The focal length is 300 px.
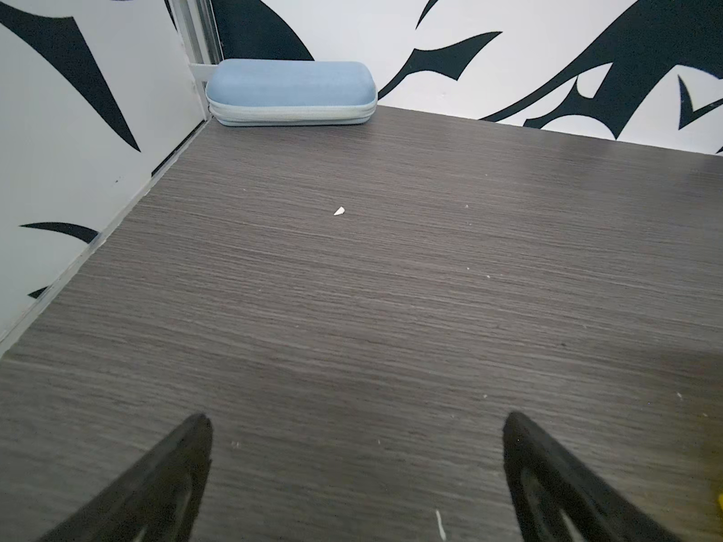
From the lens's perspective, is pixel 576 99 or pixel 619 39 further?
pixel 576 99

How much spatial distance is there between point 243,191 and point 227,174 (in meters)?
0.036

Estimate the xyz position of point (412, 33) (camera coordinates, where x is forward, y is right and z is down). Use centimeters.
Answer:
(38.5, 6.3, -28.1)

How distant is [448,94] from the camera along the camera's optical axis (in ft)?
1.407

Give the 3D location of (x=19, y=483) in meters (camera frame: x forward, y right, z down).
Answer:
(0.140, -0.170, 0.098)

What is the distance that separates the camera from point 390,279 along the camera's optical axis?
231 mm

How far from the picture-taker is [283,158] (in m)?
0.322

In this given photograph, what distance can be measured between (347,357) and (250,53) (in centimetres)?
43.0

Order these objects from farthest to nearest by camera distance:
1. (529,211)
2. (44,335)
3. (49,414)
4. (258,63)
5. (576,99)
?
(576,99), (258,63), (529,211), (44,335), (49,414)

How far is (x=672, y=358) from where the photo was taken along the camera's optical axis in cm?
21.6

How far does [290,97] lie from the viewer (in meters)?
0.346

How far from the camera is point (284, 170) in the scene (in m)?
0.309

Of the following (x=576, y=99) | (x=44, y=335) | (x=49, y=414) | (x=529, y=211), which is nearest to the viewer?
(x=49, y=414)

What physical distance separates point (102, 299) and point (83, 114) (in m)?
0.179

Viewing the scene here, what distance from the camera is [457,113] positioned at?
1.454 feet

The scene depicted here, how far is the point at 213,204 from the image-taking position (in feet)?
0.890

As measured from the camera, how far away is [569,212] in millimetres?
312

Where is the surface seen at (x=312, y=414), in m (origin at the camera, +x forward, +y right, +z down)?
(0.168, -0.028, 0.075)

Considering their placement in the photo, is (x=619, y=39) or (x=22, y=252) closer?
(x=22, y=252)

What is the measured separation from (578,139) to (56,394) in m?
0.594

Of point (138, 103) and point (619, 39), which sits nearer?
point (138, 103)

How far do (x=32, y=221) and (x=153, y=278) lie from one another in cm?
11.9

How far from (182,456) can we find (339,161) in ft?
0.972
